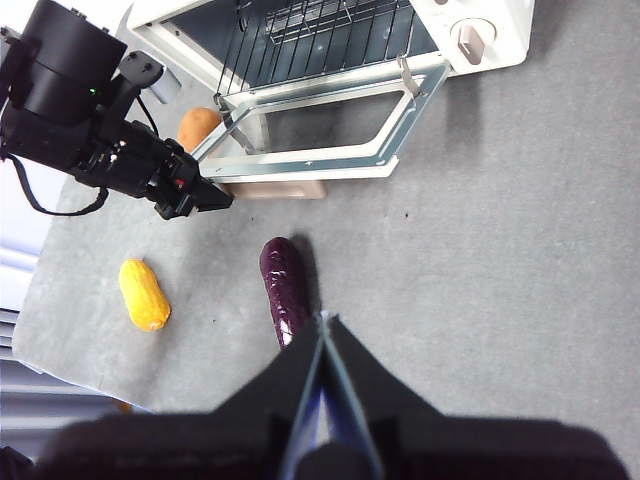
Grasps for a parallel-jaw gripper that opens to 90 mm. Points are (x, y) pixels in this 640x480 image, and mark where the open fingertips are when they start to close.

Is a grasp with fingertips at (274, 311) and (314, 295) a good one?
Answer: Yes

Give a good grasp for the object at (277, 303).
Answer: [[266, 328], [327, 308]]

